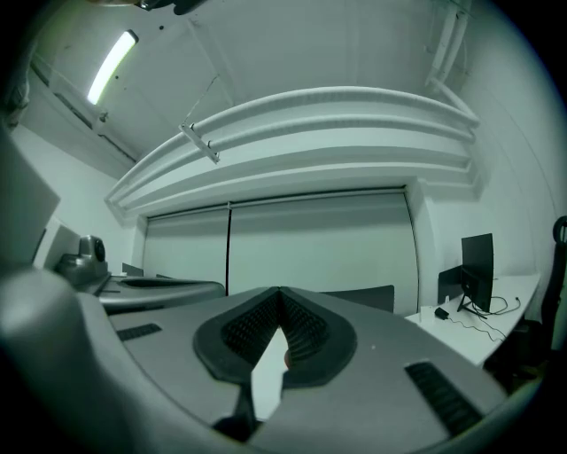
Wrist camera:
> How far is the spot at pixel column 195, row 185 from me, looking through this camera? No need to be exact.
About 132 centimeters
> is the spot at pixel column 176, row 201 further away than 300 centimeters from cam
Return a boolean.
False
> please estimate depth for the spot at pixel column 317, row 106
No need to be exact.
About 115 centimeters
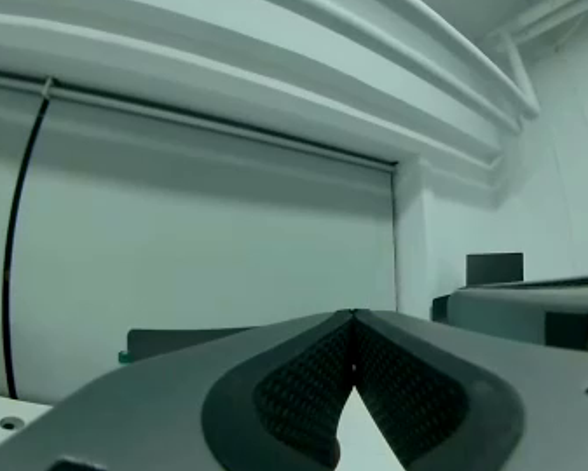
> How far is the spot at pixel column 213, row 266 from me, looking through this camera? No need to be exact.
About 105 centimeters
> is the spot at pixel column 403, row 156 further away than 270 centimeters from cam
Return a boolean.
False
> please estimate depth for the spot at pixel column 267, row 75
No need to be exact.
About 98 centimeters
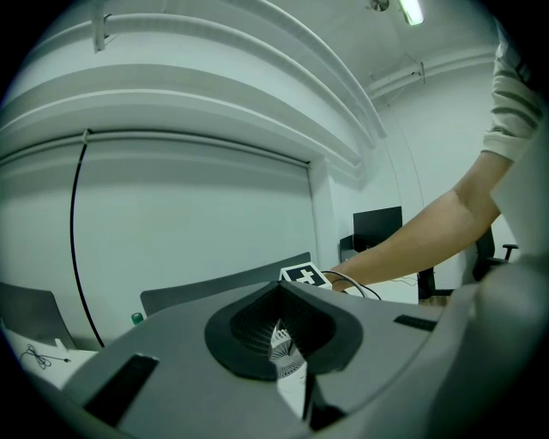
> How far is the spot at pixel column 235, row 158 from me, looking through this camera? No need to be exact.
About 81 centimeters
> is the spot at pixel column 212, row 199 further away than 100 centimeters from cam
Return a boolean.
False
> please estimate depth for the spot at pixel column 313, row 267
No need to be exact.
About 23 centimeters
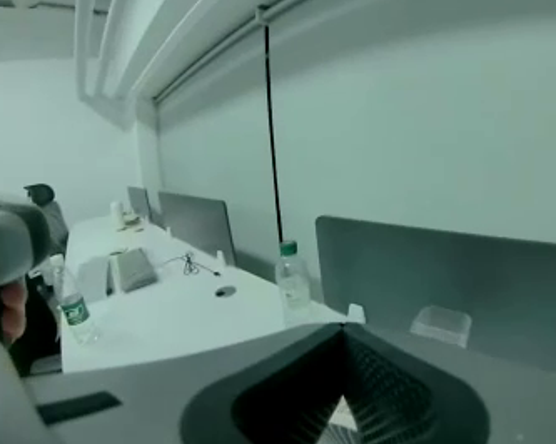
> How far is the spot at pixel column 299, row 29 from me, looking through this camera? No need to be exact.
About 80 centimeters
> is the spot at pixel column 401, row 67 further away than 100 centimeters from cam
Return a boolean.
False
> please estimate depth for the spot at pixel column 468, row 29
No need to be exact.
About 38 centimeters
